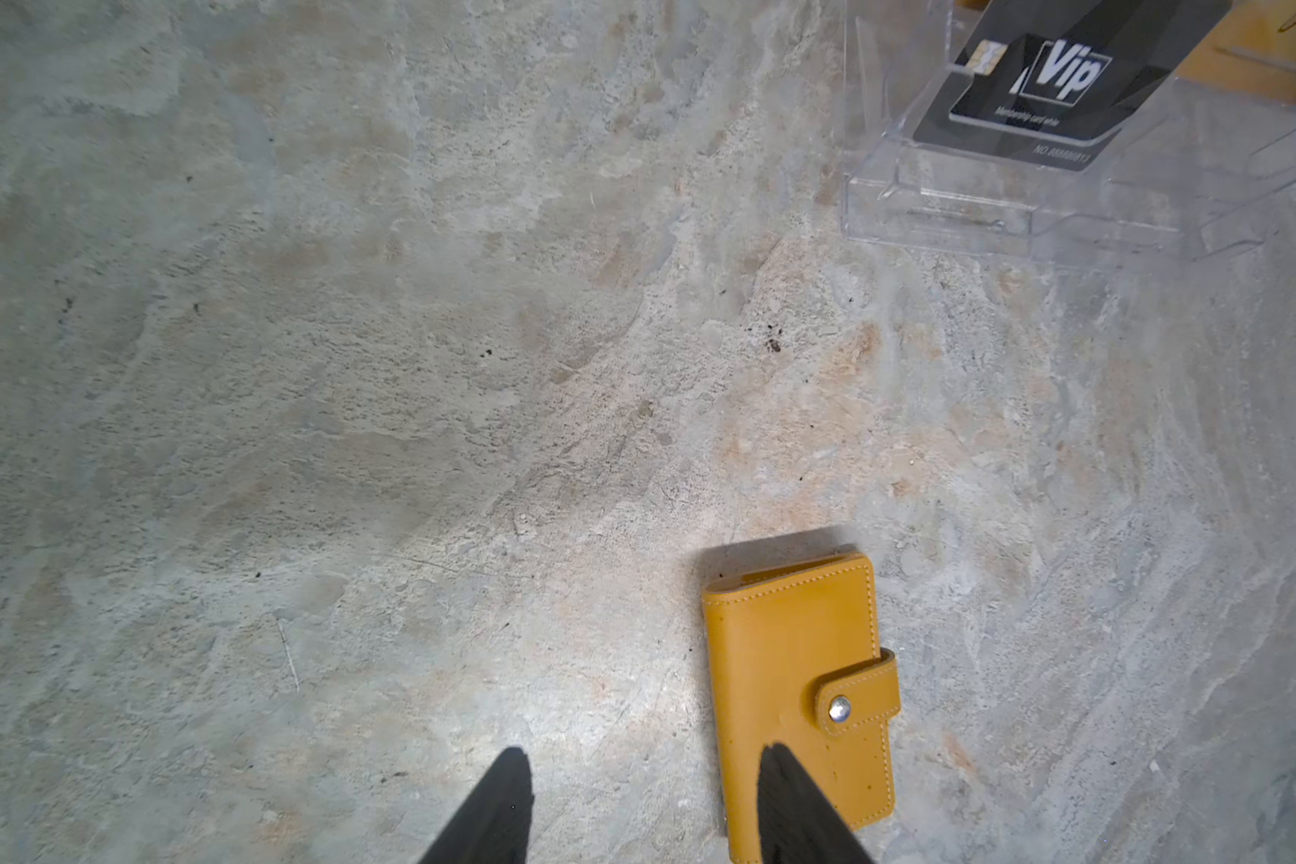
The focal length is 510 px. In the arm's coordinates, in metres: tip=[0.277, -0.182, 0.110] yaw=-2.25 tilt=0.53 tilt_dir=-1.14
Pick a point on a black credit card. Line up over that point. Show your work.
Black credit card: at (1043, 85)
Going straight down, the gripper lands at: (583, 619)
Error right in the image ≈ 0.159 m
Error up in the image ≈ 0.181 m
Image right, in the arm's axes = (cos(yaw), sin(yaw)) = (cos(-2.25), sin(-2.25)) = (-0.628, -0.778)
Image up, in the arm's axes = (-sin(yaw), cos(yaw)) = (0.778, -0.628)
Move = error right × image right + error up × image up = 0.159 × (-0.628, -0.778) + 0.181 × (0.778, -0.628) = (0.041, -0.237) m
Target = tip + move = (0.277, -0.182) + (0.041, -0.237) = (0.318, -0.419) m
Distance to move = √(0.041² + (-0.237)²) = 0.241 m
Lined up already (within 0.02 m)? 0.241 ≥ 0.02, so no
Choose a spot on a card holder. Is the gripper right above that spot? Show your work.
Card holder: at (799, 705)
Going straight down, the gripper lands at: (583, 619)
Error right in the image ≈ 0.082 m
Error up in the image ≈ -0.033 m
Image right, in the arm's axes = (cos(yaw), sin(yaw)) = (cos(-2.25), sin(-2.25)) = (-0.628, -0.778)
Image up, in the arm's axes = (-sin(yaw), cos(yaw)) = (0.778, -0.628)
Move = error right × image right + error up × image up = 0.082 × (-0.628, -0.778) + (-0.033) × (0.778, -0.628) = (-0.077, -0.043) m
Target = tip + move = (0.277, -0.182) + (-0.077, -0.043) = (0.200, -0.225) m
Distance to move = √((-0.077)² + (-0.043)²) = 0.088 m
Lined up (within 0.02 m)? 0.088 ≥ 0.02, so no
